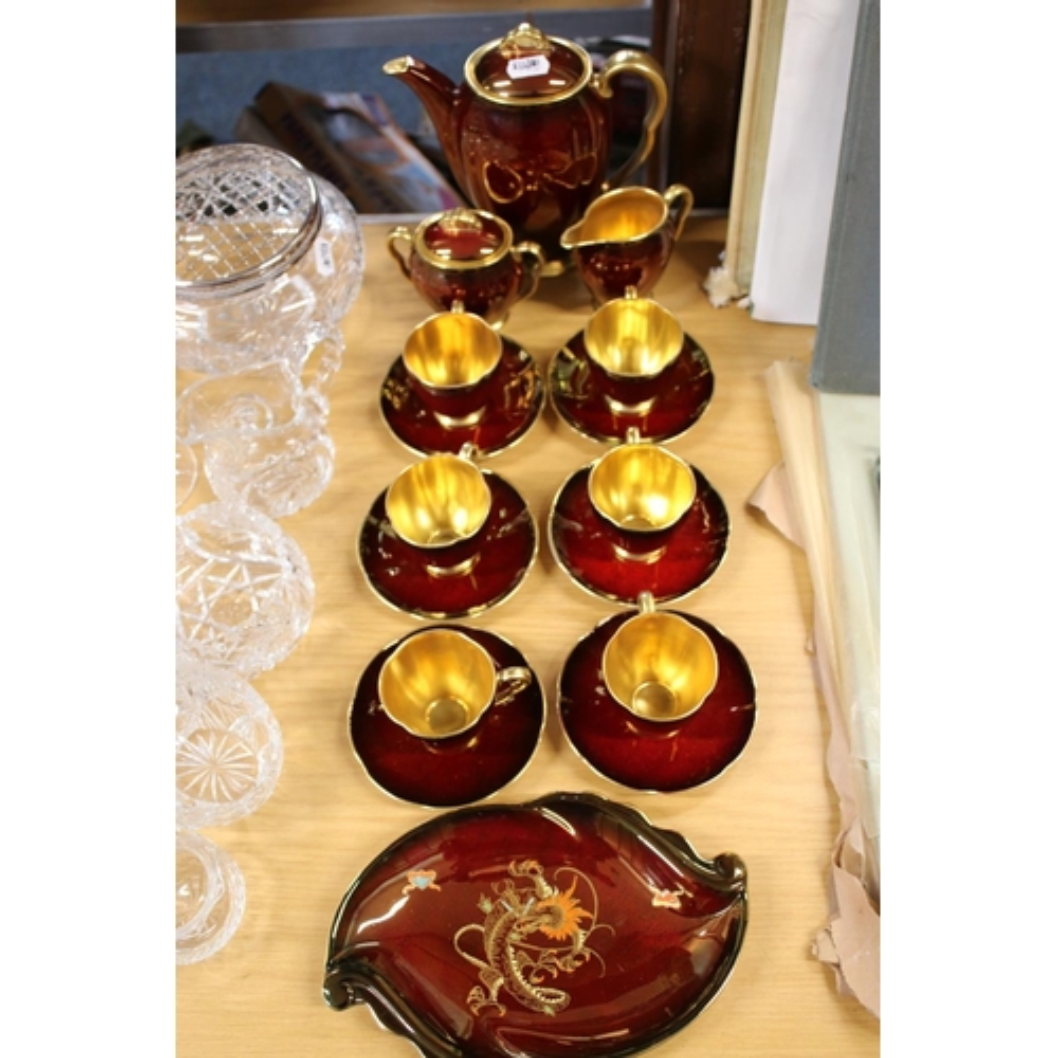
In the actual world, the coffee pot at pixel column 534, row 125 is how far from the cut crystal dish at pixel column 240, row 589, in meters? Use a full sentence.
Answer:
Taking depth into account, the coffee pot at pixel column 534, row 125 and the cut crystal dish at pixel column 240, row 589 are 0.374 m apart.
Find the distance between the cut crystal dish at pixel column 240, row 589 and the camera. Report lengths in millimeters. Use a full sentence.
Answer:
The distance between the lens and the cut crystal dish at pixel column 240, row 589 is 1145 mm.
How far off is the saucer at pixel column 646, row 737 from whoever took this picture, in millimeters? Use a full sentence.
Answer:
Seen from the camera, the saucer at pixel column 646, row 737 lies at a depth of 1048 mm.
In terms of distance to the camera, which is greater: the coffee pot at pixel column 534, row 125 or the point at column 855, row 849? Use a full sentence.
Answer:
Checking the coffee pot at pixel column 534, row 125 against the point at column 855, row 849, the farther from the camera turns out to be the coffee pot at pixel column 534, row 125.
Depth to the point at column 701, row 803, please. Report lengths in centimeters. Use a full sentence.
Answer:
Along the camera's viewing axis, the point at column 701, row 803 is 104.4 cm out.
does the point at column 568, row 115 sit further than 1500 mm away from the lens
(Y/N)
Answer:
N.
